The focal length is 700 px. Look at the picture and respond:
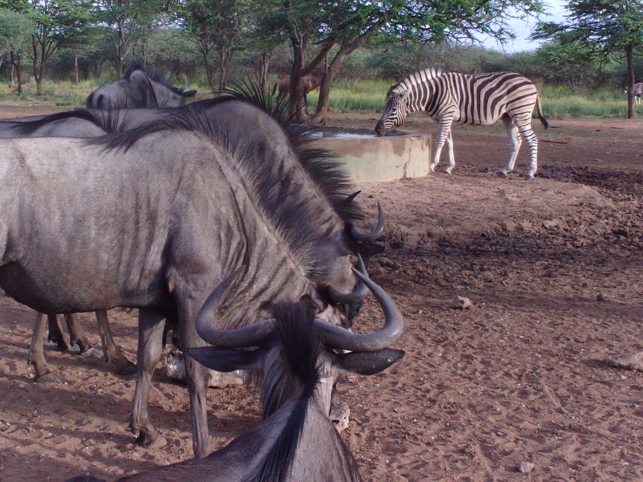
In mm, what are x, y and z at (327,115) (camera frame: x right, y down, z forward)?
(175, -3929, 21946)

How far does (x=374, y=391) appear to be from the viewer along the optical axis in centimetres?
452

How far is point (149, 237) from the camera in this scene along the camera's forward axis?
139 inches

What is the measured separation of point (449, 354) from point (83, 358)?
2693mm

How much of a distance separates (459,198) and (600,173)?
458 cm

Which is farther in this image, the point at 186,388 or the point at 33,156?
the point at 186,388

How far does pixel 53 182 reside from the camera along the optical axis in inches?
132

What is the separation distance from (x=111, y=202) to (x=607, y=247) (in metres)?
6.30

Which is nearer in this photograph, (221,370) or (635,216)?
(221,370)

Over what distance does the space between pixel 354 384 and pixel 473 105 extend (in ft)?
34.0

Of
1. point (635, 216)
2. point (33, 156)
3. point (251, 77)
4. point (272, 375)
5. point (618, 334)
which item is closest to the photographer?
point (272, 375)

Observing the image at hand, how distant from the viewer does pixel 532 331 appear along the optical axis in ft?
18.2

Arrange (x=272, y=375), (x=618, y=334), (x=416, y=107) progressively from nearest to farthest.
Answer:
(x=272, y=375) → (x=618, y=334) → (x=416, y=107)

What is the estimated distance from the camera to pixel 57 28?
3641cm

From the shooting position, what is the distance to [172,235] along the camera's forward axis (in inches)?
139

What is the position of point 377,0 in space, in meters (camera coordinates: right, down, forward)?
(1.22, -5.24, 15.34)

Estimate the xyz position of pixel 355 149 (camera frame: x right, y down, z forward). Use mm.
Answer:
(512, -1377, 10609)

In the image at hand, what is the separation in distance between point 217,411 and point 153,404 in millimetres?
425

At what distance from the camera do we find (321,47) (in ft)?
62.3

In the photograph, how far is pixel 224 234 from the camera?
11.6 ft

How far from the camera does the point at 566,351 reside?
5125mm

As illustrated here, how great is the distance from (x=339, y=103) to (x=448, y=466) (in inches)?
915

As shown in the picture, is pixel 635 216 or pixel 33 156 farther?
pixel 635 216
